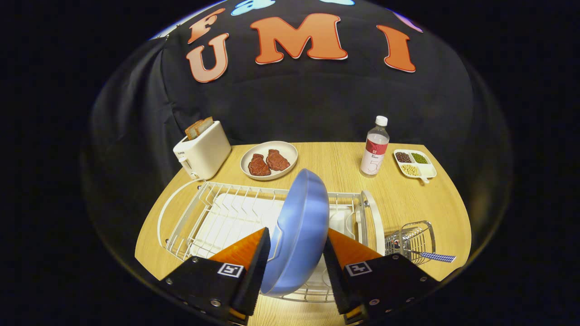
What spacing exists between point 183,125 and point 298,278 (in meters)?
0.93

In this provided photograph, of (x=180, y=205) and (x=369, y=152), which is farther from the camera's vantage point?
(x=180, y=205)

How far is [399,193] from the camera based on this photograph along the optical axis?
32.8cm

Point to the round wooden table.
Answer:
(331,156)

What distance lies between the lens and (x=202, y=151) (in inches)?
15.15

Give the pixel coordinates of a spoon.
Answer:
(432, 256)

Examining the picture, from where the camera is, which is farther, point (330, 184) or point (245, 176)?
point (245, 176)

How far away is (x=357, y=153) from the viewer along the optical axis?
0.50 m

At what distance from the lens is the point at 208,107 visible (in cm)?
57.9

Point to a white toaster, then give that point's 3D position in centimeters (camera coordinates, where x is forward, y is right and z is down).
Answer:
[203, 151], at (39.3, -27.7, -6.1)

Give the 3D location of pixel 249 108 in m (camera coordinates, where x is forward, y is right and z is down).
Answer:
(0.568, -0.189, -0.297)

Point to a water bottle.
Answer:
(375, 147)

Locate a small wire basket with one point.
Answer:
(414, 242)

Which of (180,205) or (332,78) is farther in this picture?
(332,78)

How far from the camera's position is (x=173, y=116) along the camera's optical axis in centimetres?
57.8

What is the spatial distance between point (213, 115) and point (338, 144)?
0.60 meters

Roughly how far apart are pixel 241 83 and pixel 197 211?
0.56 m

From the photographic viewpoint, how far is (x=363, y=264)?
0.06 meters

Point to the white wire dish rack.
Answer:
(213, 213)

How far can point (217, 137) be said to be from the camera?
1.523 ft

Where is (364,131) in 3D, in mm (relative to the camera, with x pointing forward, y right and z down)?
(559, 297, -178)

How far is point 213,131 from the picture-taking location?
434 mm

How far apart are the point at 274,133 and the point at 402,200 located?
1.890 feet
